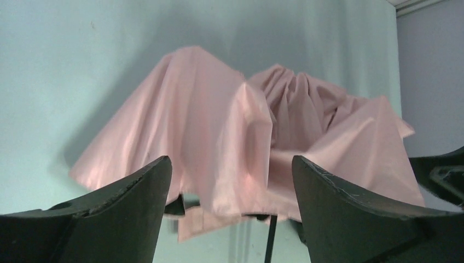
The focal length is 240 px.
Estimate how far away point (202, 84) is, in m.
0.217
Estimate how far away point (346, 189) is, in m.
0.089
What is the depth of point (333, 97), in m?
0.259
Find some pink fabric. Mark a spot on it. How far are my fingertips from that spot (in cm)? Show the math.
Where the fingertips would meet: at (231, 162), depth ~ 14.9 cm
Pink fabric: at (231, 125), depth ~ 20.3 cm
Forward = object depth - fingertip depth = 20.3 - 14.9 = 5.4 cm
Right of the fingertips ~ -0.1 cm
Down from the fingertips ~ -2.4 cm
Distance = sqrt(forward**2 + right**2 + down**2) = sqrt(5.4**2 + (-0.1)**2 + (-2.4)**2) = 5.9 cm
